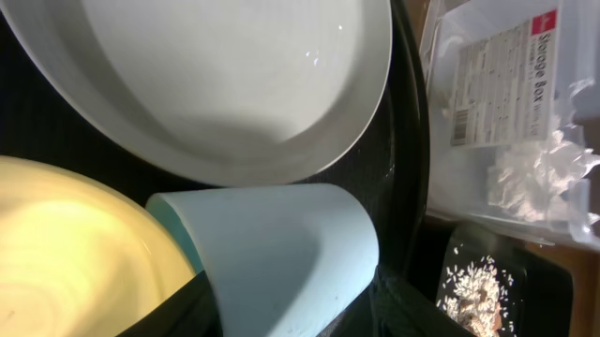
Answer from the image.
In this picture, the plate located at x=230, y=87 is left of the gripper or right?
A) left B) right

A

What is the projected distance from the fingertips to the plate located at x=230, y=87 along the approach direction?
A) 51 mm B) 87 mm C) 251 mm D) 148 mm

B

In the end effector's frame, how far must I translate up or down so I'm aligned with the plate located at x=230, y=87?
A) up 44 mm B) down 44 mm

A

